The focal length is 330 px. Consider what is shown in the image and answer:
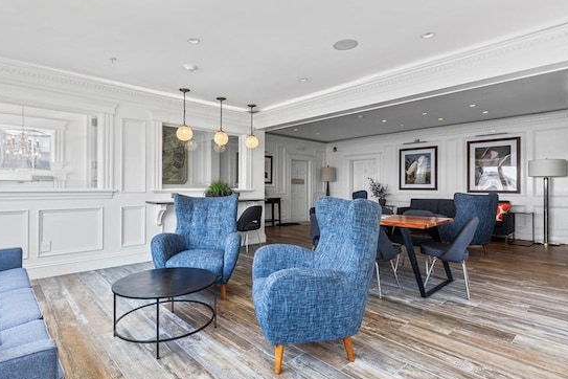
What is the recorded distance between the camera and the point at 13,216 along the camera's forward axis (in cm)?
372

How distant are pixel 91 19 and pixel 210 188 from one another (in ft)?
9.62

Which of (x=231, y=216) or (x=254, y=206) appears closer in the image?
(x=231, y=216)

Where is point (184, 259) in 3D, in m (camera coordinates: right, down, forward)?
(-0.94, 0.66, 3.04)

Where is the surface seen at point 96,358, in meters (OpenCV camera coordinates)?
(-1.20, 1.08, 2.05)

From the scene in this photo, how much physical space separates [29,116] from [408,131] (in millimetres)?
7617

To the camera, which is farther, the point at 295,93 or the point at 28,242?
the point at 295,93

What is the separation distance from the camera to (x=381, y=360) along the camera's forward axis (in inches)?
82.2

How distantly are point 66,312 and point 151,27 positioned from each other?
2617 mm

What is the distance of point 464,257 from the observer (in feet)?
10.6

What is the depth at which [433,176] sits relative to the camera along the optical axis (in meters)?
8.00

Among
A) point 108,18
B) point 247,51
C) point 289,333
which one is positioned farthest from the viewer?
point 247,51

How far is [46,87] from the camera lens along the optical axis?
12.8 ft

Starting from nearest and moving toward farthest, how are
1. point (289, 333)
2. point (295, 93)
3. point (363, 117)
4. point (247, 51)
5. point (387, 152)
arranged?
point (289, 333) → point (247, 51) → point (295, 93) → point (363, 117) → point (387, 152)

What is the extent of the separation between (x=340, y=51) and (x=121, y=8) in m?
2.09

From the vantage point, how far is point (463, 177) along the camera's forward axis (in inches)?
296

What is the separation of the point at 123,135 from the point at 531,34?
191 inches

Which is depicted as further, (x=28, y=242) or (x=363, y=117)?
(x=363, y=117)

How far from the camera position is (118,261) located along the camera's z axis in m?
4.51

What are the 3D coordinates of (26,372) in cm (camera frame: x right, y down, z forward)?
(-82, 58, 101)

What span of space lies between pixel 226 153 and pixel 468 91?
4.00 m

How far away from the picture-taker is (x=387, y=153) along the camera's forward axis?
8.80m

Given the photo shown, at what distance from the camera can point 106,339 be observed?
2.30 meters
